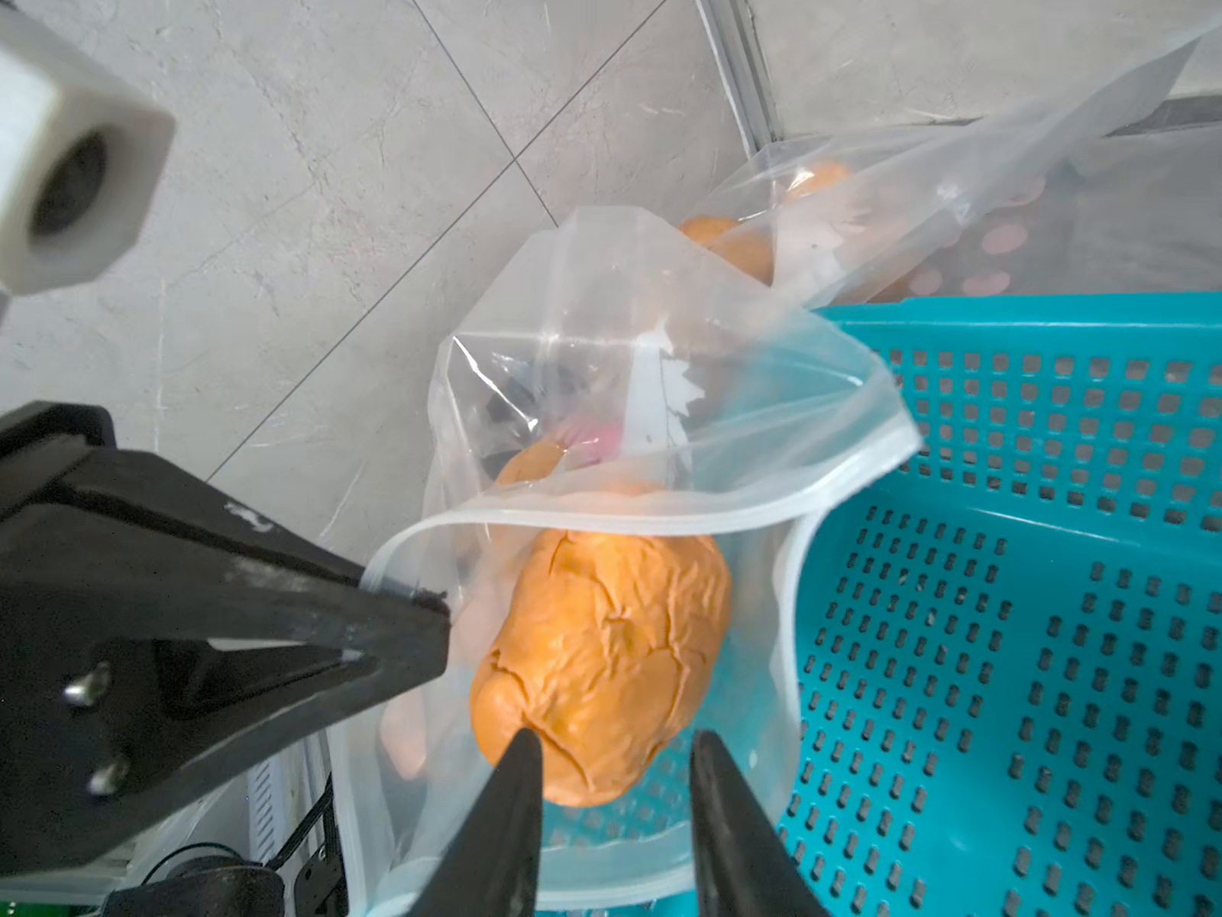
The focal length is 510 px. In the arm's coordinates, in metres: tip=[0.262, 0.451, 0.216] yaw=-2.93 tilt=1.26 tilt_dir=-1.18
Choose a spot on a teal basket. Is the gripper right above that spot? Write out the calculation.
Teal basket: pixel (1087, 635)
Where the gripper would land: (851, 880)
Gap right in the picture: about 0.122 m
Gap up in the picture: about 0.073 m
Picture right, in the arm's axes = (cos(yaw), sin(yaw)) = (cos(-2.93), sin(-2.93)) = (-0.978, -0.210)
Picture up, in the arm's axes = (-sin(yaw), cos(yaw)) = (0.210, -0.978)
Move = gap right * picture right + gap up * picture up = 0.122 * (-0.978, -0.210) + 0.073 * (0.210, -0.978) = (-0.104, -0.097) m
New position = tip + move = (0.262, 0.451) + (-0.104, -0.097) = (0.158, 0.354) m
Length of the move = sqrt((-0.104)^2 + (-0.097)^2) = 0.142 m
Lined up (within 0.02 m)? 0.142 >= 0.02, so no
